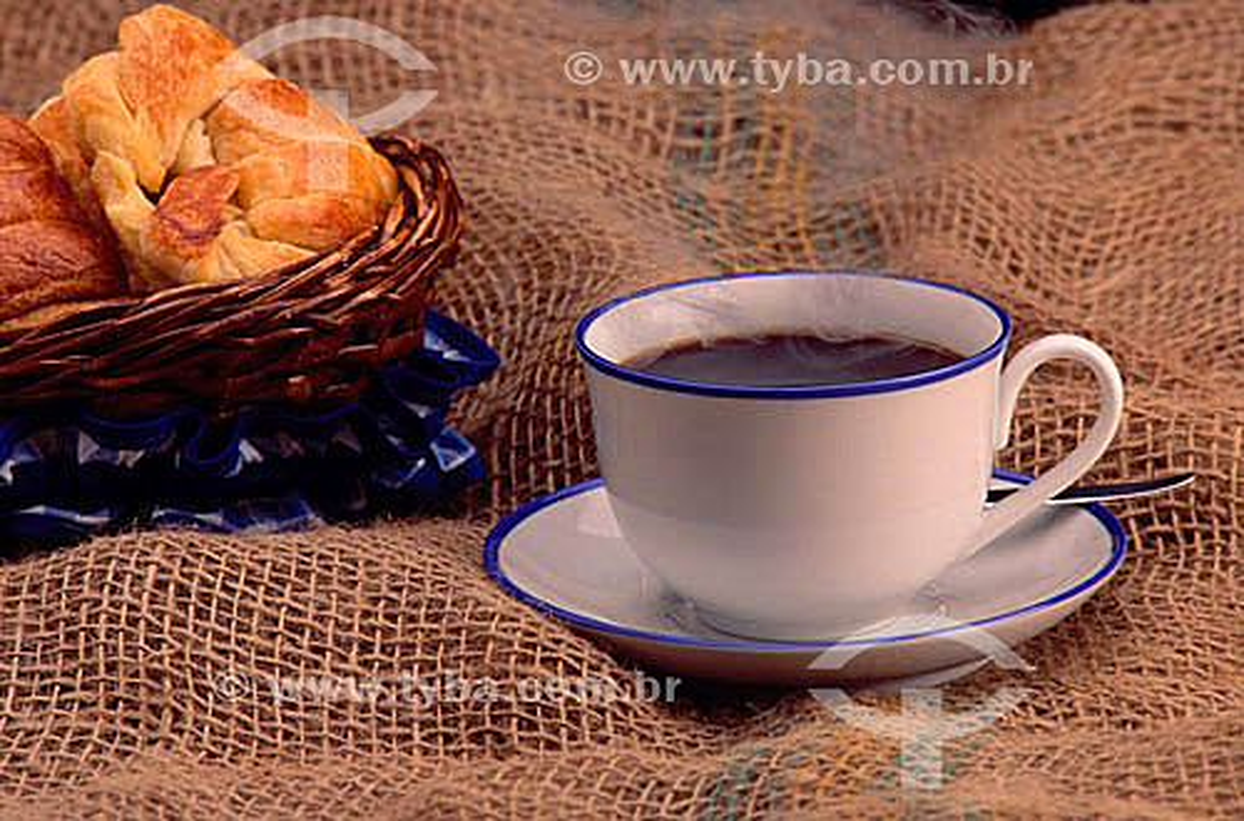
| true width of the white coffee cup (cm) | 7.7 |
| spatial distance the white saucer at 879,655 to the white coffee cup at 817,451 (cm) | 4.5 |
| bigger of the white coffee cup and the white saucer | white saucer |
